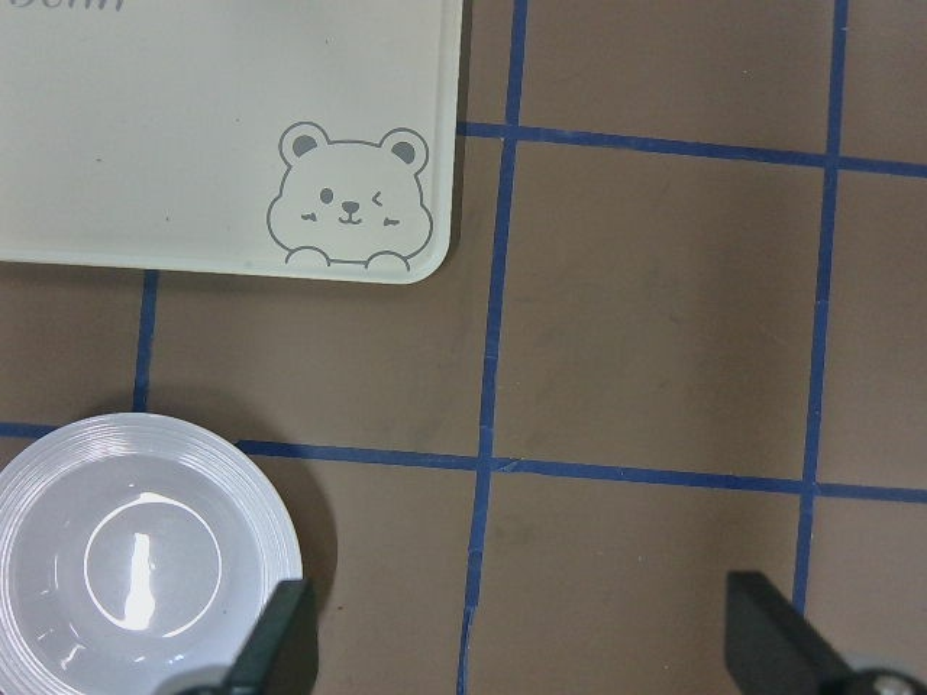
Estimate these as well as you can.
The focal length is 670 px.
The way the tray near (x=207, y=136) must go, vertically in the frame, to land at the round plate near (x=149, y=543) is down.
As seen in the photo, from the round plate near (x=149, y=543) the gripper is off to the right.
To come in line with the gripper, the tray near (x=207, y=136) has to travel across the image to the right.
